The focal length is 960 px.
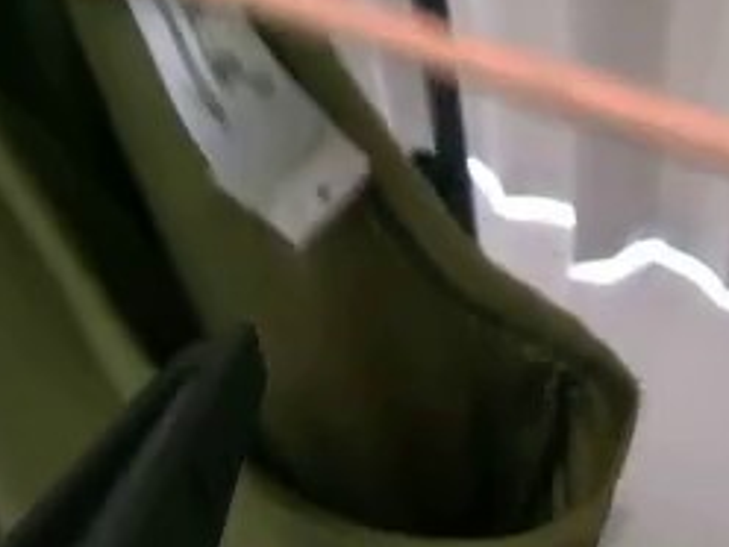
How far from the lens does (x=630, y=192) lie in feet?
4.518

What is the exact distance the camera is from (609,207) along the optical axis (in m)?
1.398

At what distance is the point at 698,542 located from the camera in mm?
1120

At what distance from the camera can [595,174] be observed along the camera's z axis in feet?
4.466

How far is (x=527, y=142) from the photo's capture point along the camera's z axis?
1459mm

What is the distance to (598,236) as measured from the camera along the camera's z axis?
1.441 m
